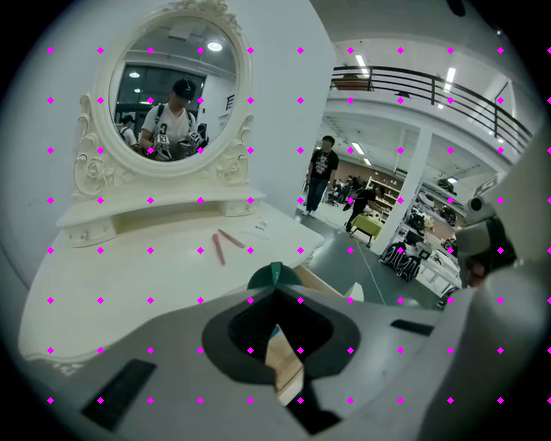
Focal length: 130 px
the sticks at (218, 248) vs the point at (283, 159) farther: The point at (283, 159)
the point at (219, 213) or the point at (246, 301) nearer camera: The point at (246, 301)
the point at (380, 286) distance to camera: 51.7 in
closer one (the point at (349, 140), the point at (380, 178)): The point at (349, 140)
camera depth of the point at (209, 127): 16.0 in
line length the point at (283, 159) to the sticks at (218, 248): 25.0 in
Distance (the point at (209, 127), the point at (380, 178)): 234.9 in
